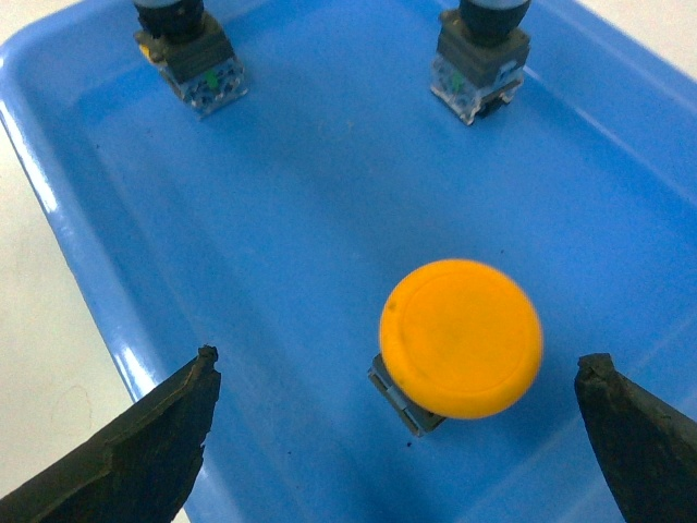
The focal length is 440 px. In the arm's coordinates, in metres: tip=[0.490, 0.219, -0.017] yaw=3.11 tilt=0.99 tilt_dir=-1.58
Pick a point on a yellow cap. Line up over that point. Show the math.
Yellow cap: at (460, 339)
Where the gripper would land: (391, 370)
Gap right in the picture ≈ 0.016 m
Gap up in the picture ≈ 0.006 m
Picture right, in the arm's axes = (cos(yaw), sin(yaw)) = (cos(3.11), sin(3.11)) = (-1.000, 0.032)
Picture up, in the arm's axes = (-sin(yaw), cos(yaw)) = (-0.032, -1.000)
Move = gap right * picture right + gap up * picture up = 0.016 * (-1.000, 0.032) + 0.006 * (-0.032, -1.000) = (-0.016, -0.005) m
New position = tip + move = (0.490, 0.219) + (-0.016, -0.005) = (0.474, 0.214) m
Distance to move = sqrt((-0.016)^2 + (-0.005)^2) = 0.017 m
Already lined up (within 0.02 m)? 0.017 < 0.02, so yes
